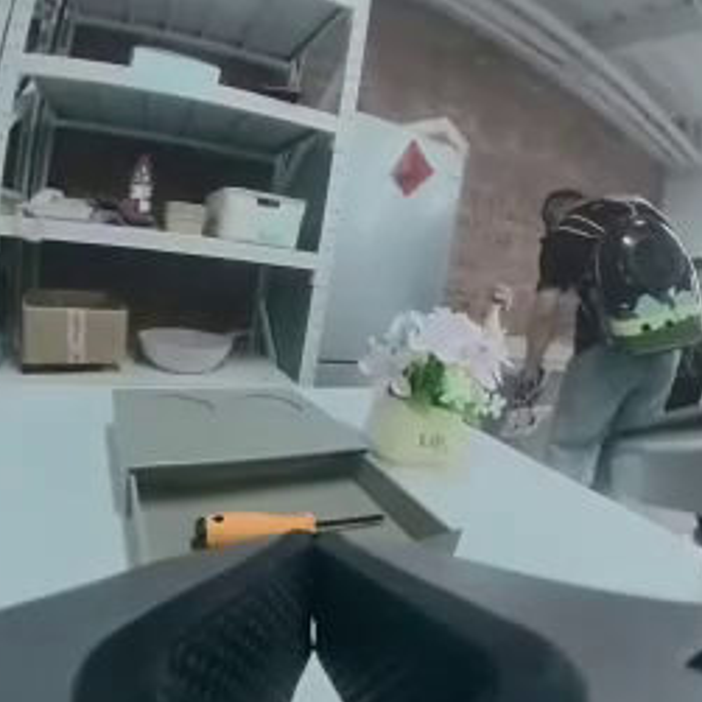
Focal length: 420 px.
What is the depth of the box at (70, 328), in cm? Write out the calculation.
Actual size ≈ 27.8 cm
Edge pixels: (23, 328), (127, 328)
Apparent size = 127 - 23 = 104 px
Depth = focal length · actual size / apparent size = 420 · 27.8 / 104 = 112.3 cm
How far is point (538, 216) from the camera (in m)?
2.580
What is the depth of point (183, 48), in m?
1.528
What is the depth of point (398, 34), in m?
1.914
